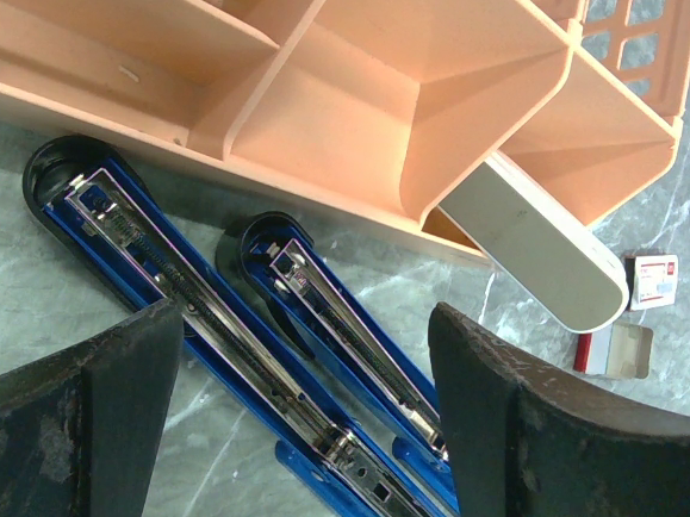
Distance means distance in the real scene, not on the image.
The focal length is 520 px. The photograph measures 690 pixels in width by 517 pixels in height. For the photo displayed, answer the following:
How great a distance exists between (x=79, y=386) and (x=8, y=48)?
10.1 cm

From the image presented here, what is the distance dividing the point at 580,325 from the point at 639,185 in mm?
63

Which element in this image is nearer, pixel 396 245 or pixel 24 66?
pixel 24 66

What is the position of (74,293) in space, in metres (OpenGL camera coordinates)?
(-0.085, -0.011, -0.158)

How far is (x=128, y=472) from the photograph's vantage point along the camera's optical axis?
10.9 centimetres

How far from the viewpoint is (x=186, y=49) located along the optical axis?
13.7 centimetres

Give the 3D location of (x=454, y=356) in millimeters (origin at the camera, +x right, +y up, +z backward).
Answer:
(25, -23, -121)

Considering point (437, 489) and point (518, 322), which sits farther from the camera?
point (518, 322)

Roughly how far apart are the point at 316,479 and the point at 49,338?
11.5 cm

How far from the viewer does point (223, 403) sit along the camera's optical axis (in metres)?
0.193

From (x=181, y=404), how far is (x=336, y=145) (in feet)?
0.353

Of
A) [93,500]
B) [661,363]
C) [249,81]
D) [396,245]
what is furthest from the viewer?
[661,363]

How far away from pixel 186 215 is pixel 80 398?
0.329ft

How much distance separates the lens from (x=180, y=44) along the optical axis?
0.134 metres

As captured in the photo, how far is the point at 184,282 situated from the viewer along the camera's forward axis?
0.522 feet

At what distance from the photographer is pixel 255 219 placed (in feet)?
0.591

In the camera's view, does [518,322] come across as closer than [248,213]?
No

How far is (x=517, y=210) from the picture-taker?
0.197 m

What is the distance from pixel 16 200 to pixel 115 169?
33 mm

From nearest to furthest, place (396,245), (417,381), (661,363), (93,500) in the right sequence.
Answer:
(93,500)
(417,381)
(396,245)
(661,363)

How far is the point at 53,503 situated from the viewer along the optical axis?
78 mm

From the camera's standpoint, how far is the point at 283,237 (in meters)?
0.181

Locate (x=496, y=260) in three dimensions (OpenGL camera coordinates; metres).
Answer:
(0.060, -0.001, -0.207)
